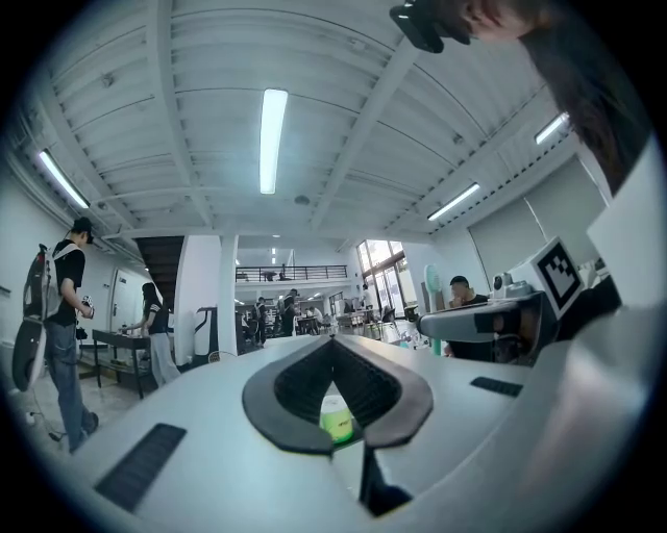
More than 5.7 m between the camera and pixel 412,192?
[A] No
[B] Yes
A

More than 5 m between the camera and pixel 468,274?
[A] Yes
[B] No
B

More than 2 m between the camera and pixel 291,206?
[A] Yes
[B] No
A

More than 5 m between the camera and pixel 300,188?
[A] Yes
[B] No
B

More than 1.7 m between the camera and pixel 329,208?
[A] Yes
[B] No
A

More than 0.7 m between the camera and pixel 267,144?
[A] No
[B] Yes
B

What's the as-the-crow-flies distance from pixel 219,185 to pixel 291,206?
[A] 0.68 m
[B] 1.13 m
B

What's the distance from my viewpoint to pixel 219,185?
[A] 2.47 m
[B] 1.73 m
[C] 1.21 m
[D] 0.85 m
B

